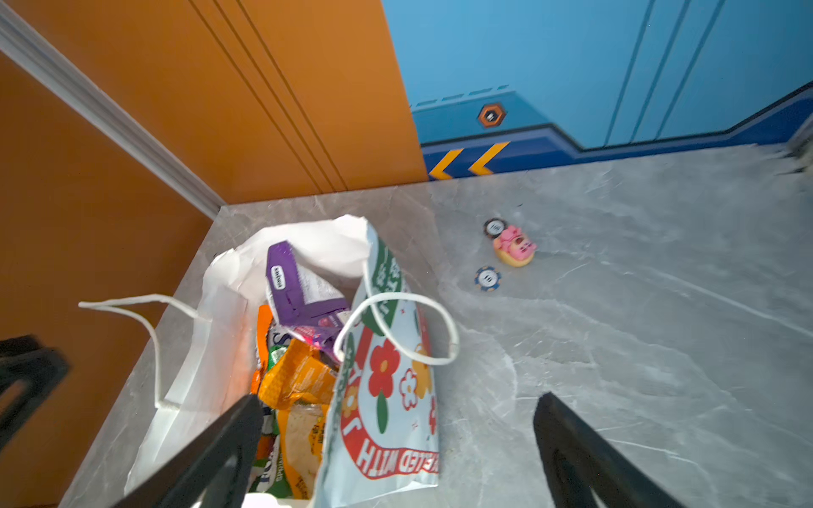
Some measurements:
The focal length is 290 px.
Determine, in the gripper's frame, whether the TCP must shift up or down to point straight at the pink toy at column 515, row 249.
Down
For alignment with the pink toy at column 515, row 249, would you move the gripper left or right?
Right
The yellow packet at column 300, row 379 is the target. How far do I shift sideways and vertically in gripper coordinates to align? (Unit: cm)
8.5 centimeters left / 13.0 centimeters down
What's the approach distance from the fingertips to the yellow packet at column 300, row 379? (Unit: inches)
About 4.7 inches
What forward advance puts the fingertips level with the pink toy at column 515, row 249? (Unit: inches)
About 12.6 inches
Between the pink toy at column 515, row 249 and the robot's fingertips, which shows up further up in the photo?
The pink toy at column 515, row 249
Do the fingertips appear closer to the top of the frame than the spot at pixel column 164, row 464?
Yes
